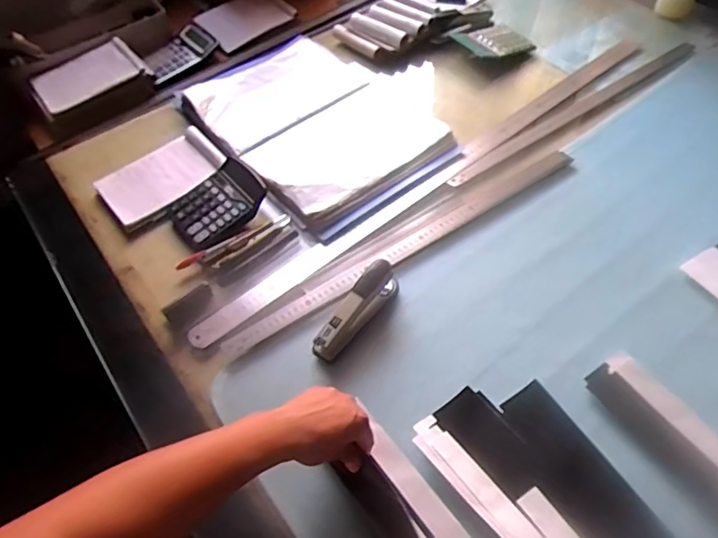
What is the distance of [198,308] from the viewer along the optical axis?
0.804 m

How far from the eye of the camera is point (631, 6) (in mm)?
1306

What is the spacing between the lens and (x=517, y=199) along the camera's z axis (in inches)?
35.12

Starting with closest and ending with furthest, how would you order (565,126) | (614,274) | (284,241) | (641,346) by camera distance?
(641,346) < (614,274) < (284,241) < (565,126)

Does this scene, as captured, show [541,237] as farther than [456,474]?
Yes

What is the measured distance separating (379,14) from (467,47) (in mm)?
233

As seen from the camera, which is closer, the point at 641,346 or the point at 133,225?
the point at 641,346

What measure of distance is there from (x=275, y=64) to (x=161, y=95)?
10.23 inches

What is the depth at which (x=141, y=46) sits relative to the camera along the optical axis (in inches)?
58.01

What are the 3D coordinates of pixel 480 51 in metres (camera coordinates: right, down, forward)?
(0.254, -0.455, 1.131)

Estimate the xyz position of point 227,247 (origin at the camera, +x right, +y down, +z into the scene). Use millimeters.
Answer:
(-207, -33, 859)

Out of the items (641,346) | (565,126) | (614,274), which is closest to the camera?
(641,346)

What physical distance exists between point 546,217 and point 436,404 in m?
0.380

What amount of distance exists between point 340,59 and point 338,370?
81.5cm

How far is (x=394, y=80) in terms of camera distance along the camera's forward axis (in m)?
1.196

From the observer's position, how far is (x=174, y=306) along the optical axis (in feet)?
2.621

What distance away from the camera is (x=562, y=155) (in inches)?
36.66

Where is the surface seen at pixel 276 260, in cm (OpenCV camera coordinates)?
(-13.0, -1.3, 85.9)

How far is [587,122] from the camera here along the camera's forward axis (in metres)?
0.997

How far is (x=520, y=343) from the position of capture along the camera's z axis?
71.9 cm

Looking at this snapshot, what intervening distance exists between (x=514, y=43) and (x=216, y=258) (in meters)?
0.781

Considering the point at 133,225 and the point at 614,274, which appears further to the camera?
the point at 133,225

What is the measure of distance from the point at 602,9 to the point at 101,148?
1.208 m
